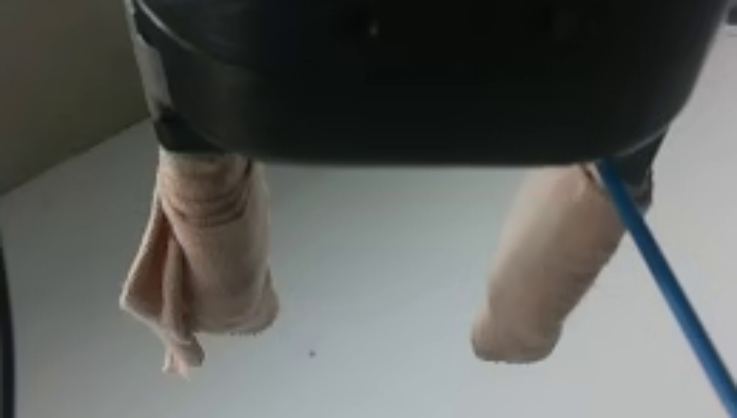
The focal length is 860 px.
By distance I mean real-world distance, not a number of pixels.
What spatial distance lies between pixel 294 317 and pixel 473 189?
436mm

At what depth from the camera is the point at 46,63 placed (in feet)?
6.92

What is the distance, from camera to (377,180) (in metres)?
1.77

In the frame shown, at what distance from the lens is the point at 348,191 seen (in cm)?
176.3

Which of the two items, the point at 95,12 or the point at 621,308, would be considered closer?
the point at 621,308

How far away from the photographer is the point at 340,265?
1.56 meters

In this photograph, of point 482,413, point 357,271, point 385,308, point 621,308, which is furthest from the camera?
point 357,271

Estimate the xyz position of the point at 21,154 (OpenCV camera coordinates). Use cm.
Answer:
(-86.6, -13.5, 214.2)

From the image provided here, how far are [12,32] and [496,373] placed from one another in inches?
56.62

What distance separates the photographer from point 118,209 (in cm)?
196.8

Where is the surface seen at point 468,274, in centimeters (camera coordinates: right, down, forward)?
(16.6, 10.9, 144.4)

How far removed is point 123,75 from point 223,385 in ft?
3.83

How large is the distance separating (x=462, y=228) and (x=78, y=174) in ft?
3.64

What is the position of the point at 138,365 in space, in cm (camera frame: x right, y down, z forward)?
(-39.6, 26.9, 146.4)

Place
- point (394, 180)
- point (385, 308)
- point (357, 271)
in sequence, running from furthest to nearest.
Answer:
1. point (394, 180)
2. point (357, 271)
3. point (385, 308)

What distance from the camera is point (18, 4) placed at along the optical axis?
201.1cm

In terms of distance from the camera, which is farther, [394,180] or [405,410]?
[394,180]

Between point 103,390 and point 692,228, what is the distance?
99.6 cm

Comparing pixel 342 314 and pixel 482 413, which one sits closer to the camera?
pixel 482 413

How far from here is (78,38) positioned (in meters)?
2.14

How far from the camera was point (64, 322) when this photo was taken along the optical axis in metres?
1.63

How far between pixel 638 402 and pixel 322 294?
0.57 m

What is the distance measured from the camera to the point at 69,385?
1.46m
